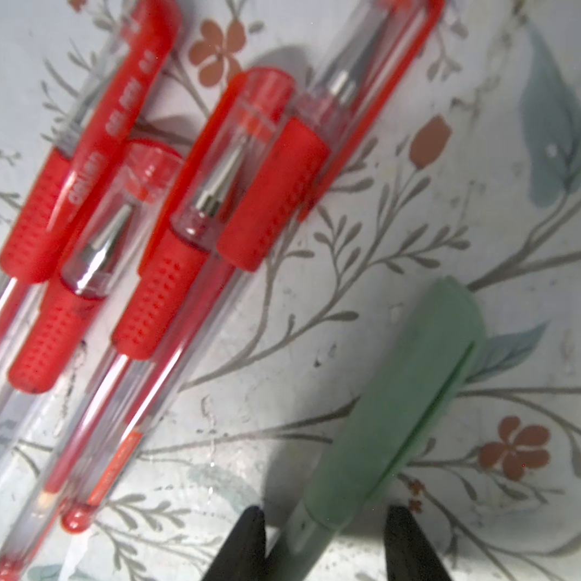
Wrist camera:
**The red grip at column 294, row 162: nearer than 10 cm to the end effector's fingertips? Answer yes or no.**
Yes

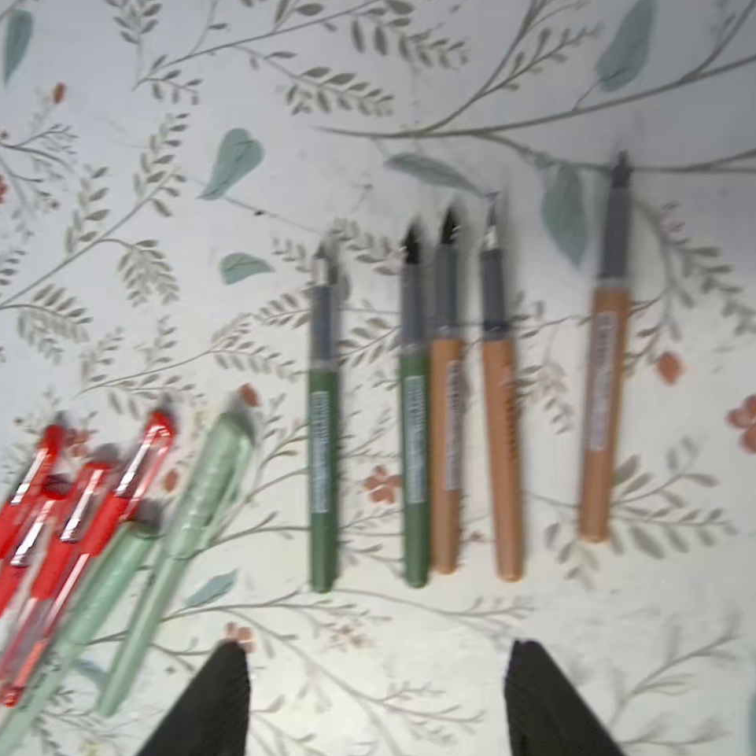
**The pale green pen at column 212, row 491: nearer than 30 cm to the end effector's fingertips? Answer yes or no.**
Yes

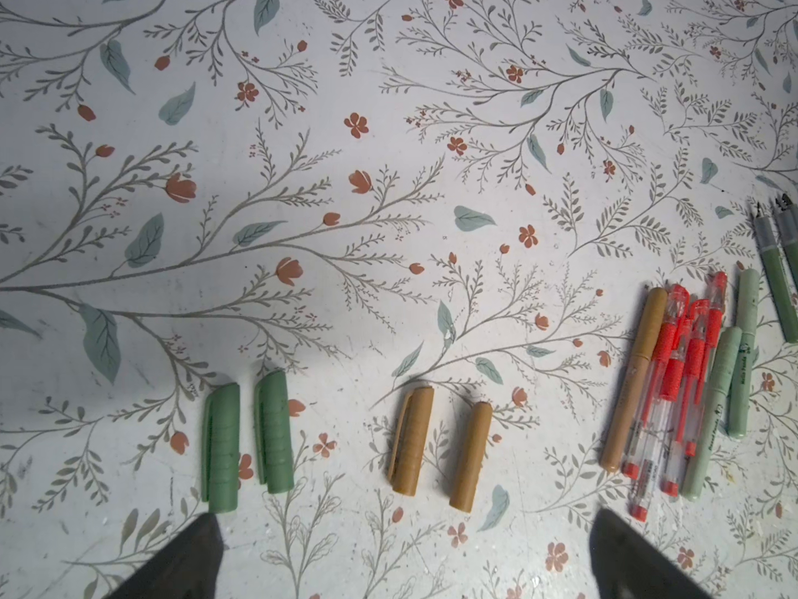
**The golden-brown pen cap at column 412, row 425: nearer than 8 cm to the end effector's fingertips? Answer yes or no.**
No

